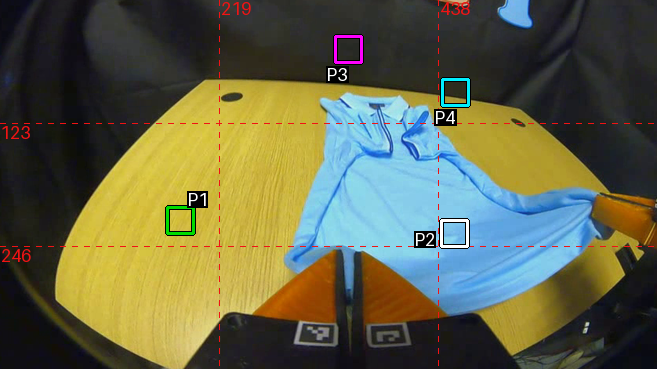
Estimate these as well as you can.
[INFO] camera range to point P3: 0.554 metres.
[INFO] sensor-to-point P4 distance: 0.652 metres.
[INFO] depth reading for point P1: 0.271 metres.
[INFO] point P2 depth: 0.288 metres.
